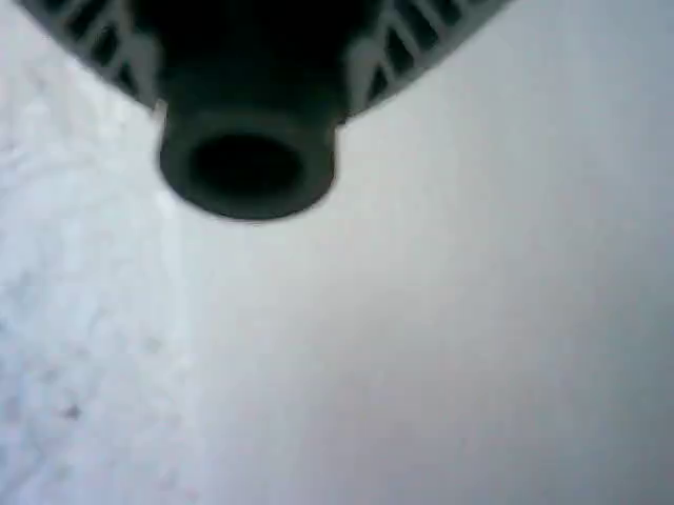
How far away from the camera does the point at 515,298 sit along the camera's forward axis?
0.205 m

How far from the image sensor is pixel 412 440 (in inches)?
8.79

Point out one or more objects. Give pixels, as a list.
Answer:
- sleeve (248, 162)

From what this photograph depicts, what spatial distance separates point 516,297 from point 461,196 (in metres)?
0.050

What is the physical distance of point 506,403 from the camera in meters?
0.215

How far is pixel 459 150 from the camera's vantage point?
0.641ft

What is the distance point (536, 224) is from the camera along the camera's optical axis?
0.650 ft

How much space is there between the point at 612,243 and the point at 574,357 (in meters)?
0.052

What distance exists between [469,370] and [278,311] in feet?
0.296

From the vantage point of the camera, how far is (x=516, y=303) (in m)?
0.206

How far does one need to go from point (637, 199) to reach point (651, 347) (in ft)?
0.211

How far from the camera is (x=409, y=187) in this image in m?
0.201

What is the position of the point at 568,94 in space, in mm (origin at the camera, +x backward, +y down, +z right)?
(-187, -62, 86)

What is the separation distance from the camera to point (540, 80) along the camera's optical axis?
187 millimetres

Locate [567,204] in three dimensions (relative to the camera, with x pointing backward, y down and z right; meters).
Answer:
(-0.195, -0.020, 0.089)
